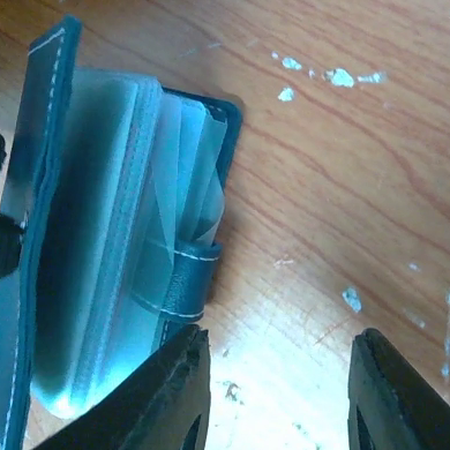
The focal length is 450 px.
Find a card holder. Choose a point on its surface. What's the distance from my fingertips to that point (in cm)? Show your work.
Where the fingertips would meet: at (284, 345), depth ~ 9.6 cm
Card holder: at (120, 162), depth ~ 11.2 cm
Forward = object depth - fingertip depth = 11.2 - 9.6 = 1.6 cm
Right of the fingertips ~ -4.1 cm
Down from the fingertips ~ -4.0 cm
Distance = sqrt(forward**2 + right**2 + down**2) = sqrt(1.6**2 + (-4.1)**2 + (-4.0)**2) = 5.9 cm
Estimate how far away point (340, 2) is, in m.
0.125
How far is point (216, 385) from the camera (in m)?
0.134
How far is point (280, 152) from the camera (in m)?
0.130
